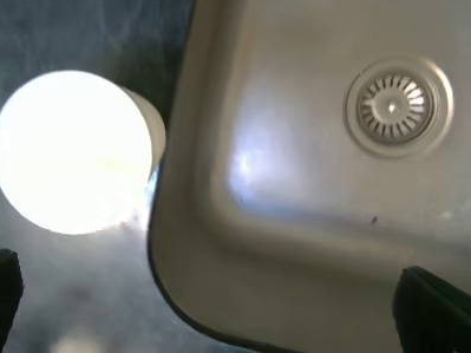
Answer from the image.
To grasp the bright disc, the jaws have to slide left.
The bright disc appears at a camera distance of 16.5 cm.
